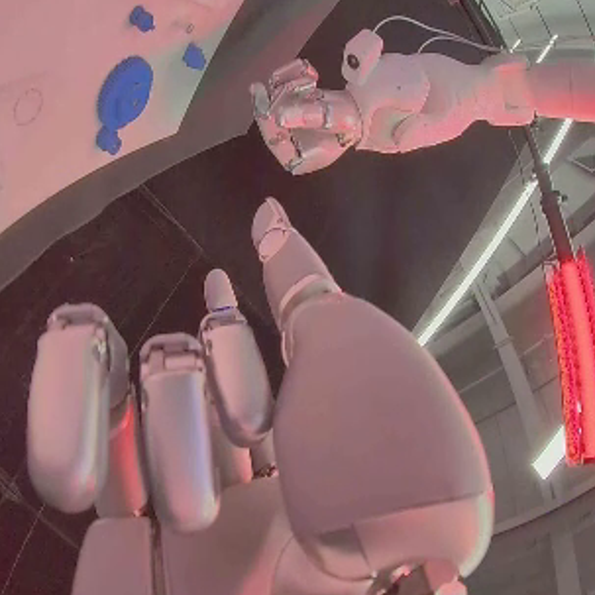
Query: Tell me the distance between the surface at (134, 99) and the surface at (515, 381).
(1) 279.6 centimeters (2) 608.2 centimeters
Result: 1
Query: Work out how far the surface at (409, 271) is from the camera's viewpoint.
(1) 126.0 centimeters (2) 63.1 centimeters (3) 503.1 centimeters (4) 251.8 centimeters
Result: 1
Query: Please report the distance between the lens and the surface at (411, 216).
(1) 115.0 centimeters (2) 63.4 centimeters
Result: 1
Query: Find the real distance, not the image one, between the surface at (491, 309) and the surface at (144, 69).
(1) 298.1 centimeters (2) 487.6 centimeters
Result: 1
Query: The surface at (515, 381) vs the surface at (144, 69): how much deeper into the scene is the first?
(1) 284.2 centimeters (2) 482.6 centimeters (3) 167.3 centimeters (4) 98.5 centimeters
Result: 3
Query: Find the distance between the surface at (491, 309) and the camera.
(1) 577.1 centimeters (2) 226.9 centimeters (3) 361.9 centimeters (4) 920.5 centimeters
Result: 2
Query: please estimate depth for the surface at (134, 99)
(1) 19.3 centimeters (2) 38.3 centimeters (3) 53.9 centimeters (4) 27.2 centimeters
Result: 1
